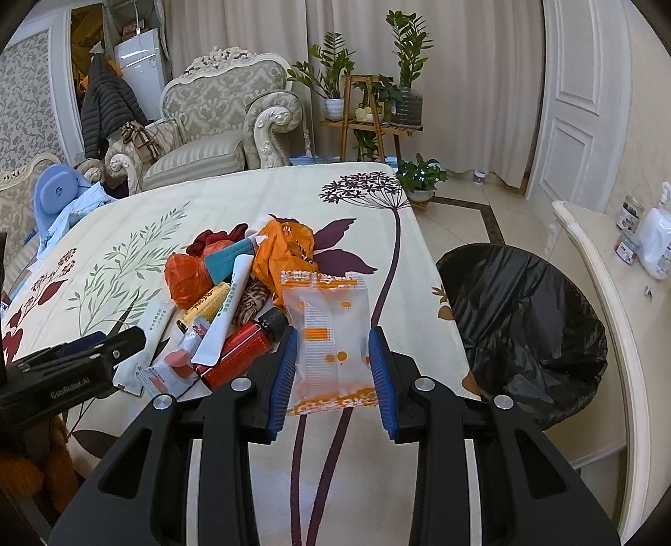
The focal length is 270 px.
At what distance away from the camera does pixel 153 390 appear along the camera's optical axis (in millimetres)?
130

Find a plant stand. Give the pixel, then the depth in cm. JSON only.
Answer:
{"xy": [369, 115], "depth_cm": 117.6}

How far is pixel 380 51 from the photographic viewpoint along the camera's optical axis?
4.231 ft

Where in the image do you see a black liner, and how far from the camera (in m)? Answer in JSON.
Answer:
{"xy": [524, 336], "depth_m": 0.285}

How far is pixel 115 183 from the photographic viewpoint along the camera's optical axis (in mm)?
1398

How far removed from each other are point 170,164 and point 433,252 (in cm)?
142.3

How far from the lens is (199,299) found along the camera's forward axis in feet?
0.596

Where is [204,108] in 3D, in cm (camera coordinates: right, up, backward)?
(-94.0, 117.5, -146.5)

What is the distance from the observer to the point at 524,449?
4.6cm

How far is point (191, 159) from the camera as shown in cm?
114.5

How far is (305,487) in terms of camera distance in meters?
0.098

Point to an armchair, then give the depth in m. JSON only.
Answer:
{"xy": [218, 120], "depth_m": 1.522}

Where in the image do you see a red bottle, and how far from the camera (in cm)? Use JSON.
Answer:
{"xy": [244, 353], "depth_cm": 14.7}

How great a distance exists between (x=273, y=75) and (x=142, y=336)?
6.478 feet

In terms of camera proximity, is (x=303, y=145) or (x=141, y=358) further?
(x=303, y=145)

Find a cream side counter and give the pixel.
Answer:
(601,266)

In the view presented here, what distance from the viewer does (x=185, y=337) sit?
15.2cm

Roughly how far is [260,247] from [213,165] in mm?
1218

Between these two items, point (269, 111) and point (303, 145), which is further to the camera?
point (303, 145)

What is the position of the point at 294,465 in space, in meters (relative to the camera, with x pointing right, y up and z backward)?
(-0.021, -0.097, -0.107)

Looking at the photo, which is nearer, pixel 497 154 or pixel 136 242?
pixel 136 242

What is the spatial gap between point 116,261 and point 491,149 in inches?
83.05
